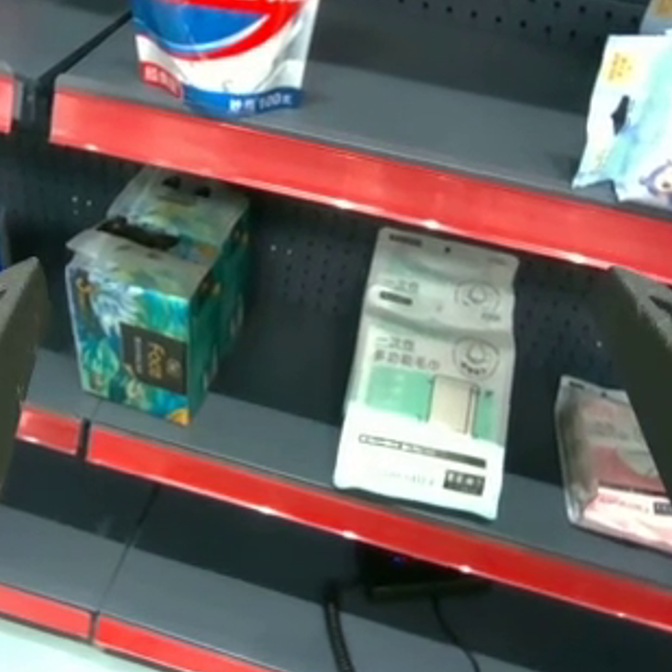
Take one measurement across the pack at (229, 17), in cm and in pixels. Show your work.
Physical span: about 13.1 cm
Edge pixels: (133, 17), (314, 17)
Span in the image = 314 - 133 = 181 px
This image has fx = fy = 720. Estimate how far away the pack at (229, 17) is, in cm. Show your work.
Depth = focal length * physical span / span in the image = 720 * 13.1 / 181 = 52.1 cm
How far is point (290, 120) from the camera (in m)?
0.525
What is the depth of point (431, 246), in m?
0.880
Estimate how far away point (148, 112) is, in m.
0.526
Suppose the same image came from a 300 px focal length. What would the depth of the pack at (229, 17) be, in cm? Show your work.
Depth = focal length * physical span / span in the image = 300 * 13.1 / 181 = 21.7 cm
